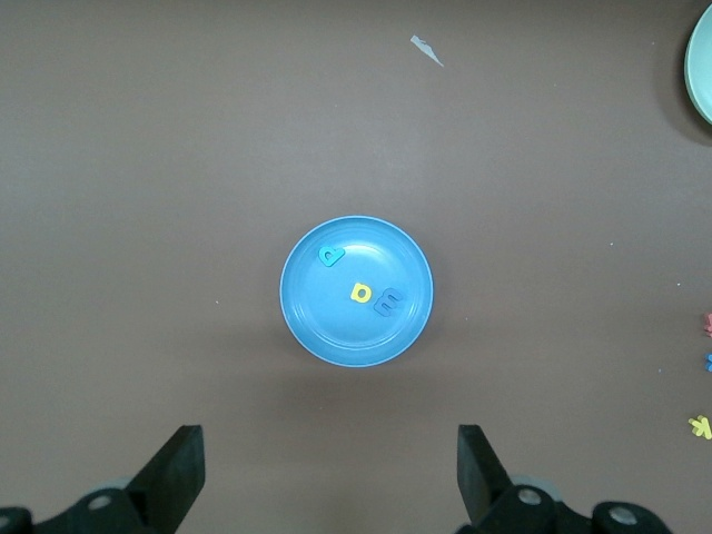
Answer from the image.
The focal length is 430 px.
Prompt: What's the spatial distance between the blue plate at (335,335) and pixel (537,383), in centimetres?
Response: 28.9 centimetres

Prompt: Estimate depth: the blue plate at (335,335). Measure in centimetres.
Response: 57.7 centimetres

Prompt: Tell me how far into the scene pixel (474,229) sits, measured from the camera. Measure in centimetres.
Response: 57.5 centimetres

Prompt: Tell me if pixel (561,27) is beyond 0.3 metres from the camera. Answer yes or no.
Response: Yes

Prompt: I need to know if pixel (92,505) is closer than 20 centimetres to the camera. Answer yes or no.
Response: Yes

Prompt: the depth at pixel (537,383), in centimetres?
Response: 59.5 centimetres

